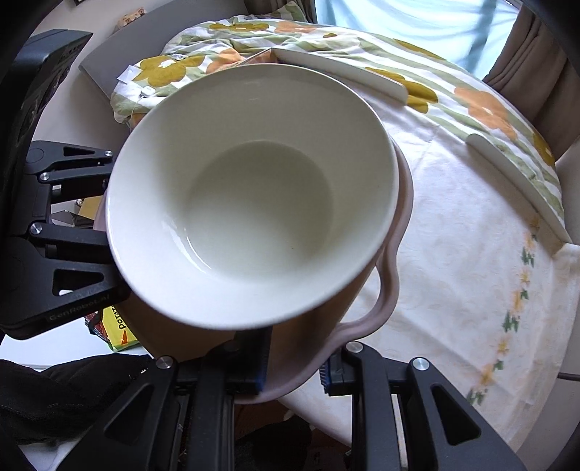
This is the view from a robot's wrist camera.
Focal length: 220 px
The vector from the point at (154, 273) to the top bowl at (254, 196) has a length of 0.06 meters.
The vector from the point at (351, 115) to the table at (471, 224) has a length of 0.22 meters.
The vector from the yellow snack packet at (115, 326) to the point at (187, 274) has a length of 0.99 meters.
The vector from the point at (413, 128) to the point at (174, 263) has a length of 0.31 meters.
